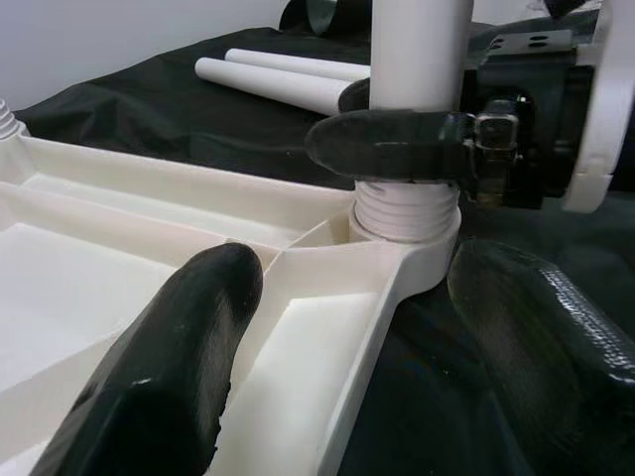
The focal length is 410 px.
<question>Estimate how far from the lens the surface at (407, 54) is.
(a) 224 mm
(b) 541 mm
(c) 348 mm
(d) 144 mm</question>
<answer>(d) 144 mm</answer>
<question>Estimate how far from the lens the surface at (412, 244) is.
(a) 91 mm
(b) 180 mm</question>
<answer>(b) 180 mm</answer>
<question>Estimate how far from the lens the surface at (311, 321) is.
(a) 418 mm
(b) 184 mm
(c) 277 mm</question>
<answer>(b) 184 mm</answer>
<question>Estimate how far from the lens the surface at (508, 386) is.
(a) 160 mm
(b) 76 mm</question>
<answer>(b) 76 mm</answer>
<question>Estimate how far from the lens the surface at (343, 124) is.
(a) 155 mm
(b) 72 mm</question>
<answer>(a) 155 mm</answer>
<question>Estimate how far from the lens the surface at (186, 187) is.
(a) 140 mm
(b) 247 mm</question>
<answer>(b) 247 mm</answer>
